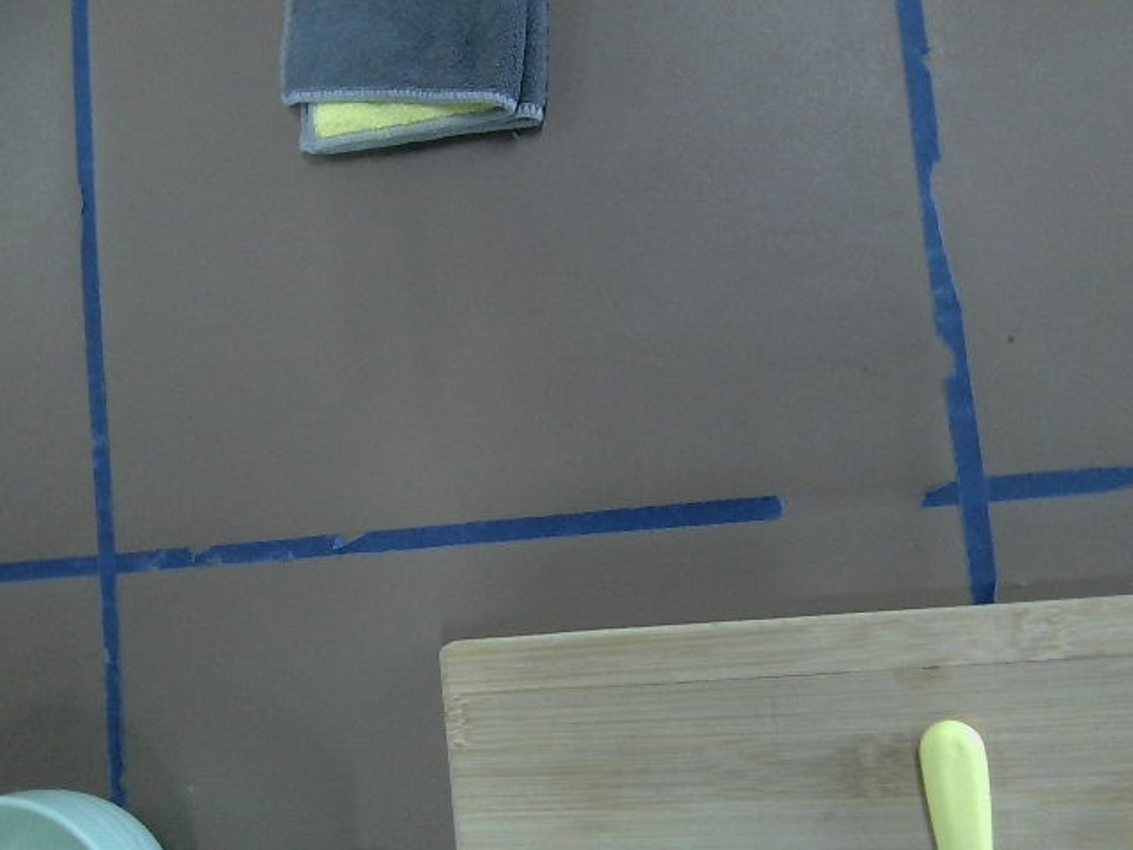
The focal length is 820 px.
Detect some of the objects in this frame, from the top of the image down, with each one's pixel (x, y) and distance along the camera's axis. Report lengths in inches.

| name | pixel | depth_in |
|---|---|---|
| folded gray cloth | [360, 73] | 14.8 |
| wooden cutting board | [797, 734] | 12.4 |
| yellow handled utensil | [951, 753] | 11.5 |

